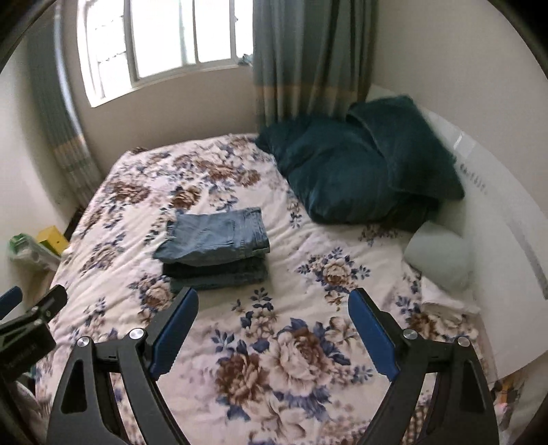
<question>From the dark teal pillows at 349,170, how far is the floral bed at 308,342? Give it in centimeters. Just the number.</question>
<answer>61.8</answer>
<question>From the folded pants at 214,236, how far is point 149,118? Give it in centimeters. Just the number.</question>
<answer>140.2</answer>
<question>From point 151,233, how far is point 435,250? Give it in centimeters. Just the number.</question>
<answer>110.3</answer>
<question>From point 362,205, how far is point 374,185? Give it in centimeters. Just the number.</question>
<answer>9.1</answer>
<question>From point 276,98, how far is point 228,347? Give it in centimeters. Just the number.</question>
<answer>148.9</answer>
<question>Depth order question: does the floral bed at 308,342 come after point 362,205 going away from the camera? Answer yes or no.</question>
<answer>no</answer>
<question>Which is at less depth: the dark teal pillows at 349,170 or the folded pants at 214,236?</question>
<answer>folded pants</answer>
